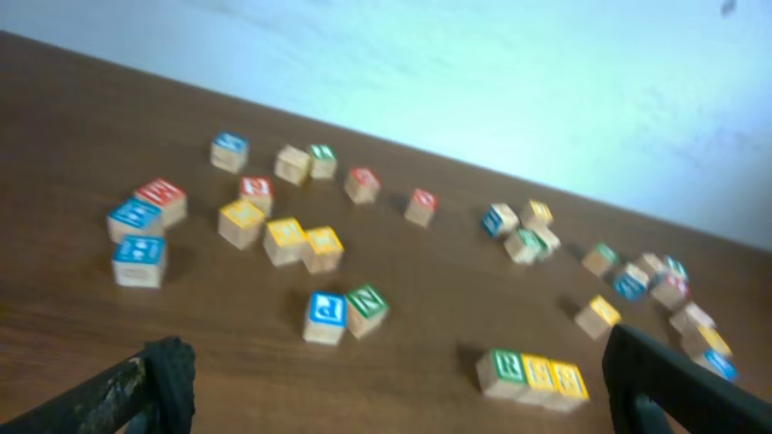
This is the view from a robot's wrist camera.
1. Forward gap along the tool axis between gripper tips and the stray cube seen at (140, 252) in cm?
Looks like 19.6 cm.
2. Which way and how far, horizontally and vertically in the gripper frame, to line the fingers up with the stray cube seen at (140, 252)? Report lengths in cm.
The in-plane displacement from the gripper axis to the stray cube seen at (140, 252) amounts to 19.7 cm to the left and 9.0 cm down.
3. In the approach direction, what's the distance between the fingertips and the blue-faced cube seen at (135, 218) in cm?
22.9 cm along the approach axis.
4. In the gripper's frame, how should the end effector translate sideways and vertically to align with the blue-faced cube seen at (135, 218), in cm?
It's 21.6 cm to the left and 7.6 cm down.
